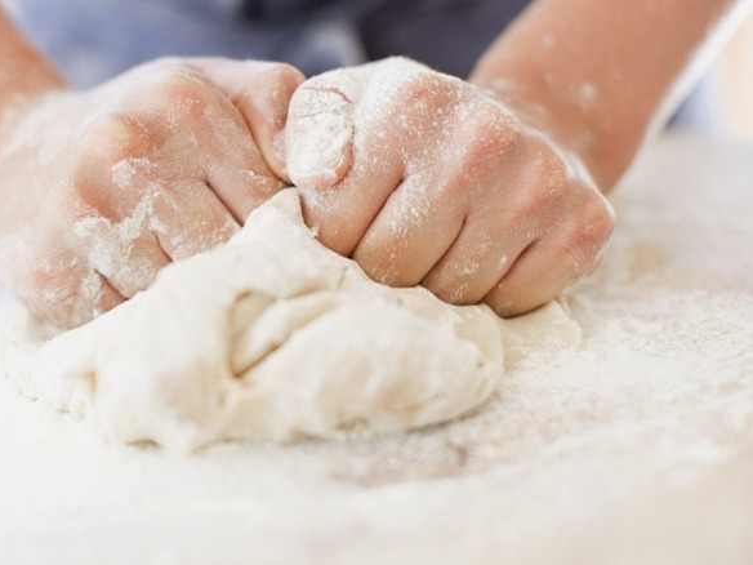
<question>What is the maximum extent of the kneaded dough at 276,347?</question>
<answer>approximately 16.5 centimetres</answer>
